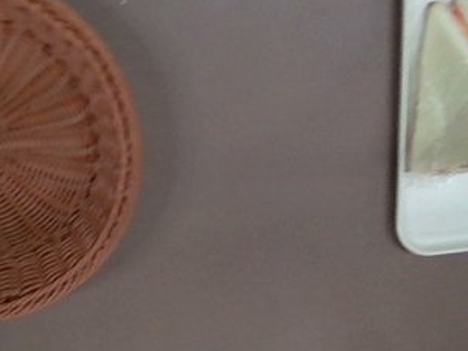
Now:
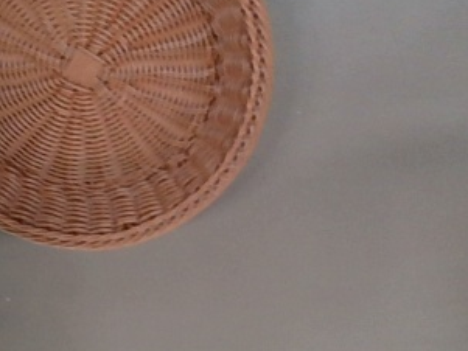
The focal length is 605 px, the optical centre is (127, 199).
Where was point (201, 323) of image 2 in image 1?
out of view
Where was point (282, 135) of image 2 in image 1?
[164, 210]
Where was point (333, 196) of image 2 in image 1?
[217, 267]
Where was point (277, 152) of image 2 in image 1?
[160, 226]
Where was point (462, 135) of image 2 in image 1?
[336, 211]
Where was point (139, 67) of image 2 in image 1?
[20, 146]
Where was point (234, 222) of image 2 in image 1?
[122, 292]
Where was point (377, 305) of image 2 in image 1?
out of view
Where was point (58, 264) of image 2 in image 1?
out of view
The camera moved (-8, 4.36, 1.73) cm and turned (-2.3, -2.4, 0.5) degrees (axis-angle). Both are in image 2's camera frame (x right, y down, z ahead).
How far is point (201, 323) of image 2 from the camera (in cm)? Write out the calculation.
Same point in image 1: out of view, so can't triangulate
Depth ≈ 60.5 cm
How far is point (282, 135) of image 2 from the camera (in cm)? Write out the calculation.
Same point in image 1: (164, 210)
Lens distortion: small
Corrected for the turn = (164, 210) rotated by (2.3, 2.4, -0.5) degrees = (190, 185)
Disparity in x = 190 - 282 = -92 px
Pixels from centre = 190 - 127 = 63 px
Depth = (focal length · move right - pixels from centre · move ahead) / disparity = (605 · (-8) - 63 · 1.73) / (-92) = (-4840 - 108.99) / (-92) = -4948.99 / (-92) = 53.8 cm
